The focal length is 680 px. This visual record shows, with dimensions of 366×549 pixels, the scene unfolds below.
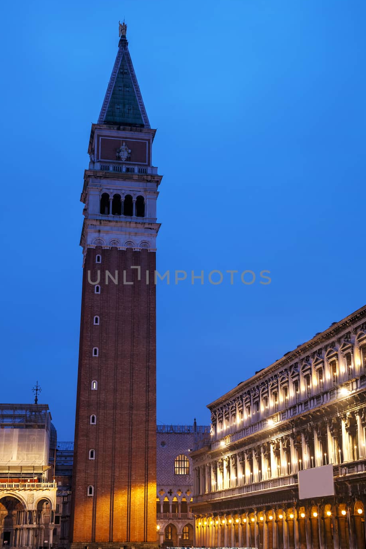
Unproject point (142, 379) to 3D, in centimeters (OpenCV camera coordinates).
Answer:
(-417, 1075, 6933)

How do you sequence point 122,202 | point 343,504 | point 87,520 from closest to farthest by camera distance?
1. point 343,504
2. point 87,520
3. point 122,202

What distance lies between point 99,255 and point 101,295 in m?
4.27

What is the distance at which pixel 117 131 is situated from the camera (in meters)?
78.0

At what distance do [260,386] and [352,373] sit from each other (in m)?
18.5

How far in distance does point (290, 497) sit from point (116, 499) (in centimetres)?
1952

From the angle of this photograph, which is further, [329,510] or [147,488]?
[147,488]

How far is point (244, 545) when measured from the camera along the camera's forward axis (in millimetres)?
62549

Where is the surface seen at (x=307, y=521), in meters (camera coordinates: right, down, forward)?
(9.03, 17.94, 49.27)

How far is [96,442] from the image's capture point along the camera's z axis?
217 ft

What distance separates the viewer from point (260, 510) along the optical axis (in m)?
58.9

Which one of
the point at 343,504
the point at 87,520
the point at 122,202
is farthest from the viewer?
the point at 122,202

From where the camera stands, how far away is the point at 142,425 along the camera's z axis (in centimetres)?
6789

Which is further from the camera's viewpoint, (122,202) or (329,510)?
(122,202)

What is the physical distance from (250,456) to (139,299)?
793 inches

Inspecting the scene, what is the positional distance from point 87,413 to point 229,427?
15383mm

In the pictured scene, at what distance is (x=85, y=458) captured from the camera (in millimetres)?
65409

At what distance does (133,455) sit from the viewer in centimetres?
6651

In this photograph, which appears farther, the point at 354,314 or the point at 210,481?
the point at 210,481

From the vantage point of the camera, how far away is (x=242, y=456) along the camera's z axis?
215ft

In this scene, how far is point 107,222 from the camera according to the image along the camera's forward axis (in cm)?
7357

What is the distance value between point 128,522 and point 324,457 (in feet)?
80.7

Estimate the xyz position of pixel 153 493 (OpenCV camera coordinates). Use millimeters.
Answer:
(-2863, 21239, 65643)
